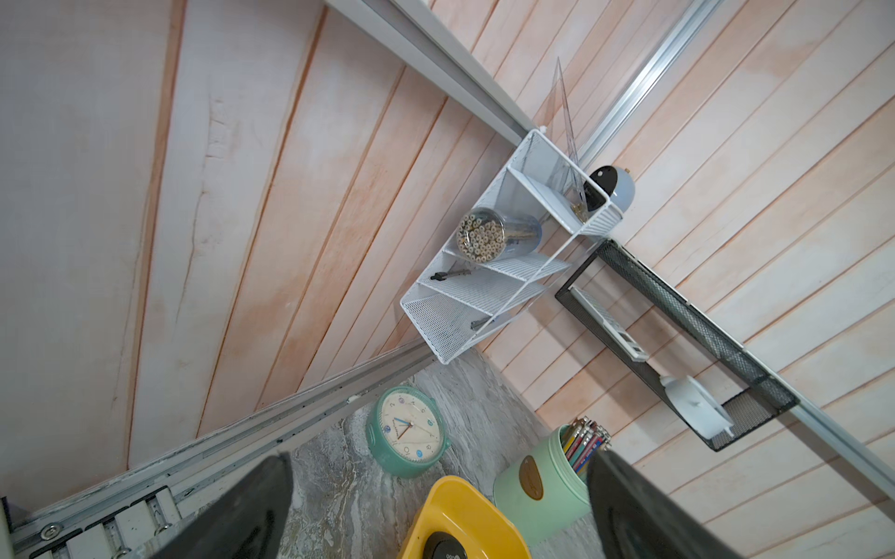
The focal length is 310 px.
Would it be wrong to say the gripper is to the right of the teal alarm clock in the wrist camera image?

no

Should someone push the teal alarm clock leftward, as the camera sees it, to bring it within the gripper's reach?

no

